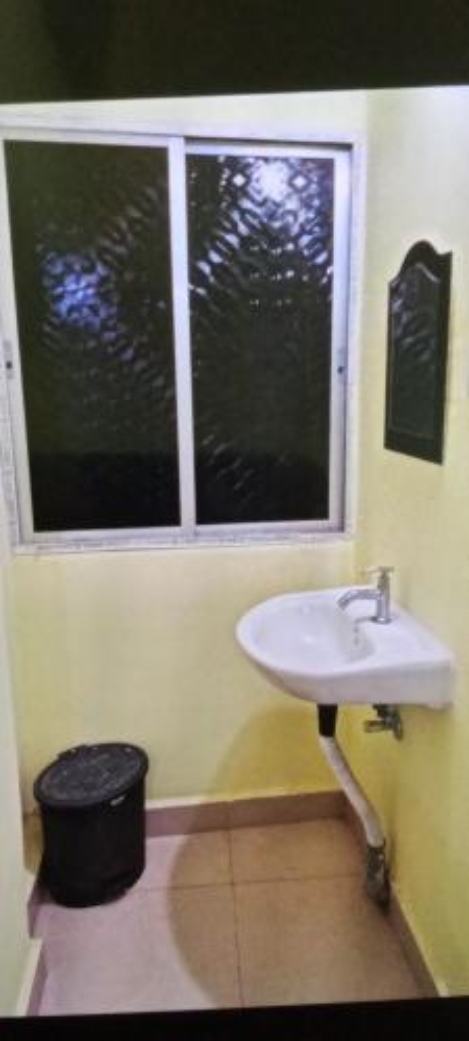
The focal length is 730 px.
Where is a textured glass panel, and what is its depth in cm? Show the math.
Pixel: (259, 334)
Edges: (259, 159), (263, 517)
Apparent size = sqrt((263 - 259)^2 + (517 - 159)^2) = 358 px
True size: about 80.7 cm
Distance from the camera = focal length * true size / apparent size = 730 * 80.7 / 358 = 164.6 cm
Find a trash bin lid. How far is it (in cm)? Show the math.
Pixel: (90, 775)
Edges: (34, 792), (146, 756)
Apparent size = sqrt((146 - 34)^2 + (792 - 756)^2) = 118 px
True size: about 25.5 cm
Distance from the camera = focal length * true size / apparent size = 730 * 25.5 / 118 = 157.8 cm
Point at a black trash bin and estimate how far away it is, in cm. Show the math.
Pixel: (92, 823)
Edges: (82, 906), (101, 744)
Apparent size = sqrt((101 - 82)^2 + (906 - 744)^2) = 163 px
True size: about 34.5 cm
Distance from the camera = focal length * true size / apparent size = 730 * 34.5 / 163 = 154.5 cm
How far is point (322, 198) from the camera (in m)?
1.615
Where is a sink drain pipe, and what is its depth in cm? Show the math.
Pixel: (359, 804)
Edges: (322, 706), (388, 902)
Apparent size = sqrt((388 - 322)^2 + (902 - 706)^2) = 207 px
True size: about 42.7 cm
Distance from the camera = focal length * true size / apparent size = 730 * 42.7 / 207 = 150.6 cm
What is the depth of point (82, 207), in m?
1.538
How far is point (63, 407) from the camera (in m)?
1.610
